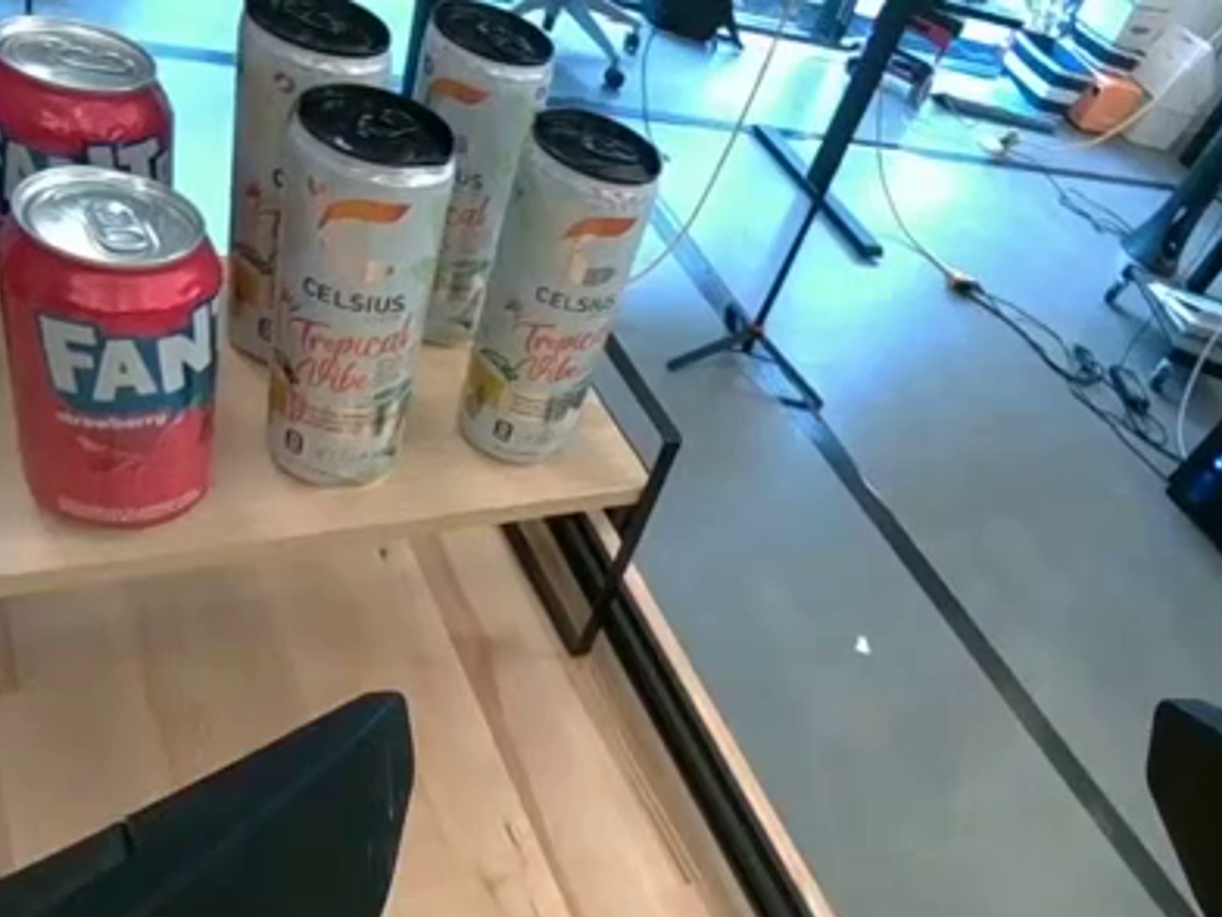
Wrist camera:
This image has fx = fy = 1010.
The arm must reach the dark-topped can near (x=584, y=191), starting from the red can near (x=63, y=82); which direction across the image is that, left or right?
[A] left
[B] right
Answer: B
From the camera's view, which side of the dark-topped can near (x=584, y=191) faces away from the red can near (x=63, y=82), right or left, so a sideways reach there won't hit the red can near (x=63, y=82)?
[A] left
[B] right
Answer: B
